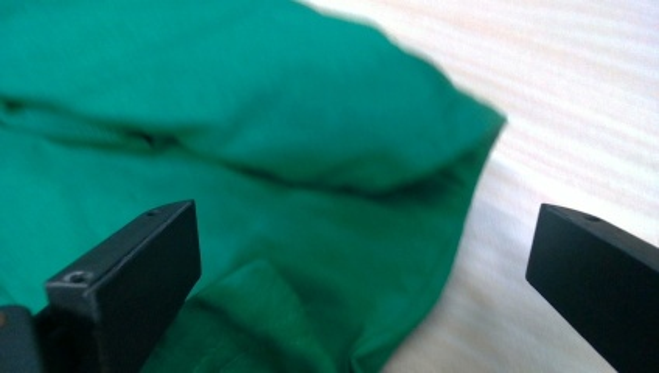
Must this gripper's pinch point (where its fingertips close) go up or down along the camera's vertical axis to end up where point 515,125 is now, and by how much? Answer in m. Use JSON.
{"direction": "up", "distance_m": 0.032}

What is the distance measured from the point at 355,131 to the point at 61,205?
0.379 ft

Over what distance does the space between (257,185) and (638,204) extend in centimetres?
14.1

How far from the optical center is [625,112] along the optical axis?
0.457 ft

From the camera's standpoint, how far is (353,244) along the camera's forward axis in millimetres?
112

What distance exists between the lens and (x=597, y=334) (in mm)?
71

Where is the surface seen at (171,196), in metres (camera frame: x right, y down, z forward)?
(-0.061, 0.004, 0.131)

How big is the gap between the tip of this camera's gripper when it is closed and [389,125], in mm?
37

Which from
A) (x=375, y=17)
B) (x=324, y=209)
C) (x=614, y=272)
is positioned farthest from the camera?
(x=375, y=17)

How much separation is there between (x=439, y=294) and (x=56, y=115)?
0.182 meters

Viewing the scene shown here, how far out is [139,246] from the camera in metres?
0.066

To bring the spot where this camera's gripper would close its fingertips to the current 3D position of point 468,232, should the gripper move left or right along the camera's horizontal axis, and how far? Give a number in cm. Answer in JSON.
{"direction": "right", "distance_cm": 4.0}

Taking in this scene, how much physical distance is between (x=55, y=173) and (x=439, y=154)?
0.154 meters

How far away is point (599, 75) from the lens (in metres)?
0.148

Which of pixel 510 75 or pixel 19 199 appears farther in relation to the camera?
pixel 510 75

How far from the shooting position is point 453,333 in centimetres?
10.7

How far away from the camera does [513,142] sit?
0.446 feet

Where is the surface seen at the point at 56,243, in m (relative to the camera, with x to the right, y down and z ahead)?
(-0.095, 0.020, 0.116)

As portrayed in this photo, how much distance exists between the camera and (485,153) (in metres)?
0.124

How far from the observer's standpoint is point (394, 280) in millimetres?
101

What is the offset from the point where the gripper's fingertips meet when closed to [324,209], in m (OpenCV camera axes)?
(-0.011, 0.002, 0.011)

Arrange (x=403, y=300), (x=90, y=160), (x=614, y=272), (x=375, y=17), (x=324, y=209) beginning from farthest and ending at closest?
(x=375, y=17) → (x=90, y=160) → (x=324, y=209) → (x=403, y=300) → (x=614, y=272)

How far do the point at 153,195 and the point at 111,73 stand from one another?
74 mm

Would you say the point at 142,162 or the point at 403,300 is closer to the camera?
the point at 403,300

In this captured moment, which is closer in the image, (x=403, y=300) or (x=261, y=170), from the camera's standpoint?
(x=403, y=300)

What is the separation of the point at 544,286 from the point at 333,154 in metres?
0.077

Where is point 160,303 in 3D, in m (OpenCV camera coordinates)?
(-0.037, 0.026, 0.074)
